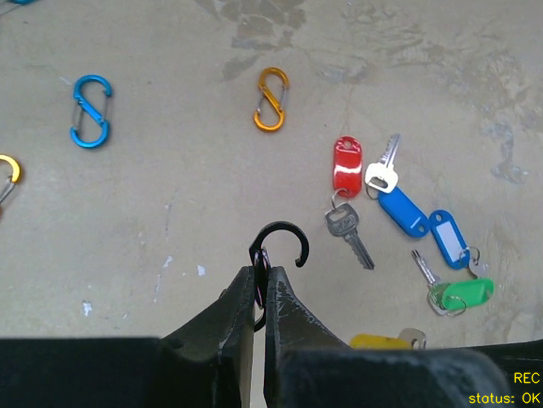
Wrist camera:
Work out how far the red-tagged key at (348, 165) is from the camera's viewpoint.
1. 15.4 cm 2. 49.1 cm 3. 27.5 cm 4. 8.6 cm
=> 3
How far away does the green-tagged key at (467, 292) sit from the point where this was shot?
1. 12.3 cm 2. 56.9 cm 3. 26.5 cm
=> 3
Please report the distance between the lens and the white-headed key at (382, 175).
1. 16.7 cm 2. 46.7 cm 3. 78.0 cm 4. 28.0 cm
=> 4
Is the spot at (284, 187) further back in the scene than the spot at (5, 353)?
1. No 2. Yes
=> 2
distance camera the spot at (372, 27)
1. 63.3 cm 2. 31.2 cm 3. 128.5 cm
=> 2
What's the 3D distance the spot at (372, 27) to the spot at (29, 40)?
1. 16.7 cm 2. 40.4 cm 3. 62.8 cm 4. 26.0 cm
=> 4
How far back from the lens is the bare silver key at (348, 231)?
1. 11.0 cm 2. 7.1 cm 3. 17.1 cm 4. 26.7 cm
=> 4
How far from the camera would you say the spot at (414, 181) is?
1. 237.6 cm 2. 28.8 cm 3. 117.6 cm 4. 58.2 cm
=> 2
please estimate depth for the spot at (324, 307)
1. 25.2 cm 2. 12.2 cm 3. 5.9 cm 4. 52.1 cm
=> 1
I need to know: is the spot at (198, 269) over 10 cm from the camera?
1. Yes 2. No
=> 1
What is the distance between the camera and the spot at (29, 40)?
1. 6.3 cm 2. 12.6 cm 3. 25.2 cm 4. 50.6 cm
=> 3
